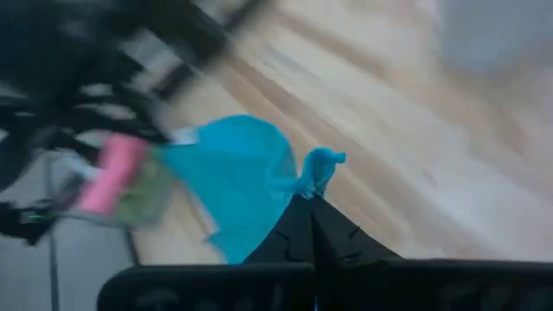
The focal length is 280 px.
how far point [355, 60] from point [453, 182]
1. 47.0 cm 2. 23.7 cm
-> 2.
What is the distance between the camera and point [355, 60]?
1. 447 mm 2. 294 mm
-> 1.
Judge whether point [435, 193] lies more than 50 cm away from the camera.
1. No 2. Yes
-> 1.
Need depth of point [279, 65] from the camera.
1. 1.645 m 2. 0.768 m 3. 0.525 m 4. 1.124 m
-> 3.
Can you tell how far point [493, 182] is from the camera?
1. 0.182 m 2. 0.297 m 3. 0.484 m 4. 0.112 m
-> 2.
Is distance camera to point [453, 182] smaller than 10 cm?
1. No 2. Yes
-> 1.
